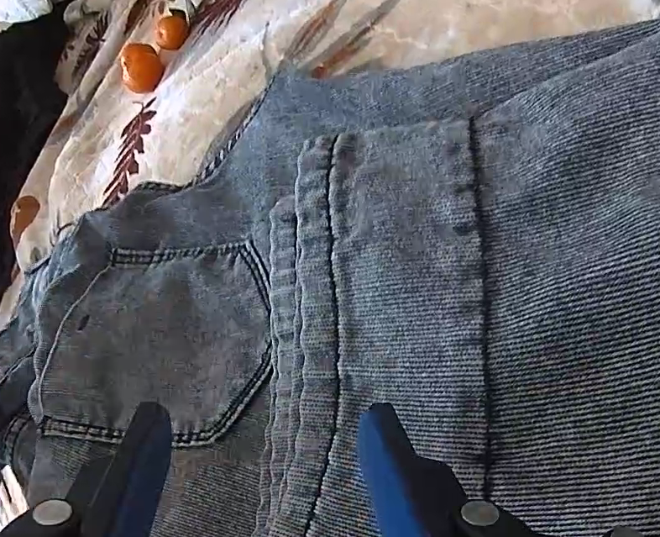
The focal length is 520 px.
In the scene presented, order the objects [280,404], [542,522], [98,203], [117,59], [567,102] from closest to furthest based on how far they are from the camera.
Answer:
1. [542,522]
2. [567,102]
3. [280,404]
4. [98,203]
5. [117,59]

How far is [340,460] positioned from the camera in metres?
0.144

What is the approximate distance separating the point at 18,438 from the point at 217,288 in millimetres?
143

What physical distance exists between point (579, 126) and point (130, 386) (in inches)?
8.11

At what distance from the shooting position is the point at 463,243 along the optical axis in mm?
139

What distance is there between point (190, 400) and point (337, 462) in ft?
0.272

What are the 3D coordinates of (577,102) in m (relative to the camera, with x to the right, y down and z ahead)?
(0.070, -0.045, 0.126)

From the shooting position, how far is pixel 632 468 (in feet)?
0.305

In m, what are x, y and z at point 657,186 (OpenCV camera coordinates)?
(0.081, -0.020, 0.108)

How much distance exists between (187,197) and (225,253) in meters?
0.055

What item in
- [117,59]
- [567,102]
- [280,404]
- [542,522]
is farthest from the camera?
[117,59]

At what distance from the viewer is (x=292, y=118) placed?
226 millimetres

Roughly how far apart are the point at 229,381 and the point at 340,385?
0.060 m

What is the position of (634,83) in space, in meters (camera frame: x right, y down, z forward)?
(0.084, -0.049, 0.115)

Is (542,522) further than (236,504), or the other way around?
(236,504)

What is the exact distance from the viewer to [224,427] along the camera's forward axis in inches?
7.38

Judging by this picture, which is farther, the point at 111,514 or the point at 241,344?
the point at 241,344

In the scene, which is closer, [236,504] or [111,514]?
[111,514]

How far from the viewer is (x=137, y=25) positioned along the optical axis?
530mm

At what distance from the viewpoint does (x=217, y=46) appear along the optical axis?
359 mm

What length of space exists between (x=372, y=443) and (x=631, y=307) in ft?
0.219

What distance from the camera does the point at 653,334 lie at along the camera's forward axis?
0.100 m

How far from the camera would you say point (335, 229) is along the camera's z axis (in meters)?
0.162
